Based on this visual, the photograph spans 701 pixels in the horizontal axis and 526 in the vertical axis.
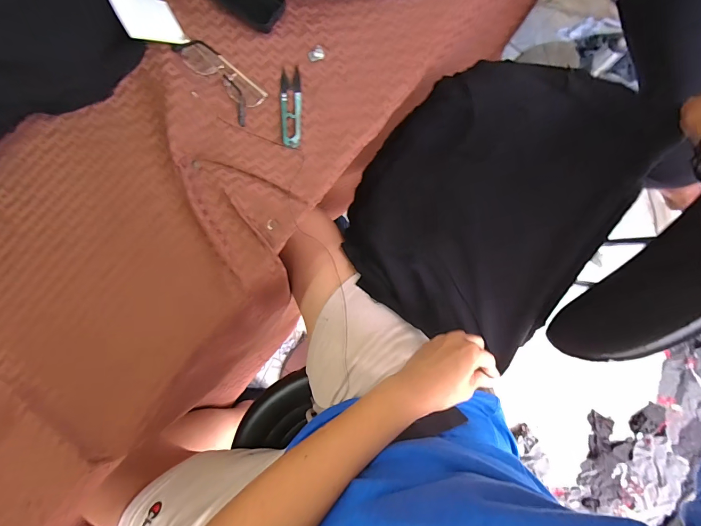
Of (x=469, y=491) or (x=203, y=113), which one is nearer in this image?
(x=469, y=491)

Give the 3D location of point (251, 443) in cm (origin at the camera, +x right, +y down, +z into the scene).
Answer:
(-15.8, 28.8, 55.6)

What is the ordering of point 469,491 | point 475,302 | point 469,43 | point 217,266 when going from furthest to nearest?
point 469,43
point 475,302
point 217,266
point 469,491

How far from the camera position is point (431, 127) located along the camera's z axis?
1.764ft

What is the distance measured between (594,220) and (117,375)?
24.48 inches

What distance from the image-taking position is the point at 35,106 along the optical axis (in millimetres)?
423

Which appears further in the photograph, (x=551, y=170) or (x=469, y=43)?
(x=469, y=43)

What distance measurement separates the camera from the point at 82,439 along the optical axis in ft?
1.244

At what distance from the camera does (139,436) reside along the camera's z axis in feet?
1.304

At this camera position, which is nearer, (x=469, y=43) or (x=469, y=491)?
(x=469, y=491)

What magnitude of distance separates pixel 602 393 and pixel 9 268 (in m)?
1.303

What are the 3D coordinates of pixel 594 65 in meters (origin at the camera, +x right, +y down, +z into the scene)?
(0.678, -0.549, 0.971)

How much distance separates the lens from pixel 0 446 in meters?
0.375

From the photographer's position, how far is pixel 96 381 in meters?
0.397

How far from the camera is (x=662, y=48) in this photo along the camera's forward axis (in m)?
0.600

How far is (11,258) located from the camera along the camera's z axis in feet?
1.349

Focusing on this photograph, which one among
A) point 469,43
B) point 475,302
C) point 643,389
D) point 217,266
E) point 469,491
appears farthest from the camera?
point 643,389

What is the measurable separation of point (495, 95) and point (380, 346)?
15.96 inches

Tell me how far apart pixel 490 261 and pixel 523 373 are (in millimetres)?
705

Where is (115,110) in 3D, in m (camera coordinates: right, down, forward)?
(-0.289, -0.188, 0.429)

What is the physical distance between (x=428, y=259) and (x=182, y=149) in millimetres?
340

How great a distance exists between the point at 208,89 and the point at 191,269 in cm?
21.9

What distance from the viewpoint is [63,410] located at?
0.386m
